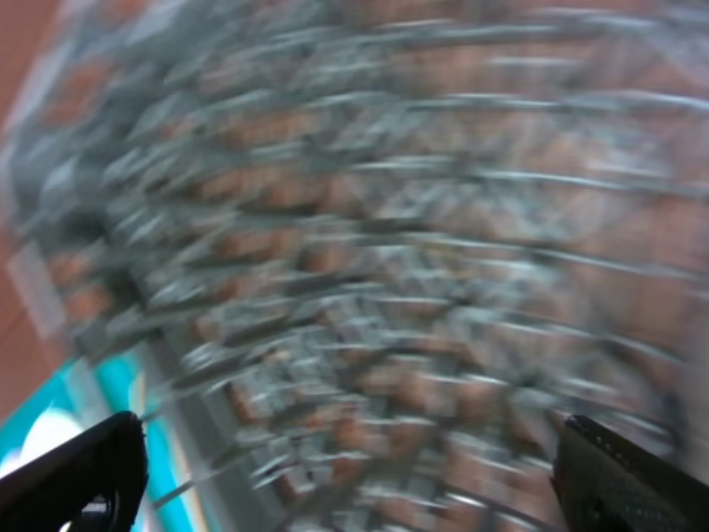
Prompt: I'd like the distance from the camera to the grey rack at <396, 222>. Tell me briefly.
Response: It's about 29.7 centimeters away.

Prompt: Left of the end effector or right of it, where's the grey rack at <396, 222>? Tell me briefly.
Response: For the grey rack at <396, 222>, it's right.

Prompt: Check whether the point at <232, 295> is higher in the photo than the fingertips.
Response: Yes.

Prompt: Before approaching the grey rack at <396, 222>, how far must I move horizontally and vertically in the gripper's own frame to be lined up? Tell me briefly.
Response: Move the gripper 2.8 centimeters right and 2.9 centimeters down.

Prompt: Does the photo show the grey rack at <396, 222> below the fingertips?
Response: No.

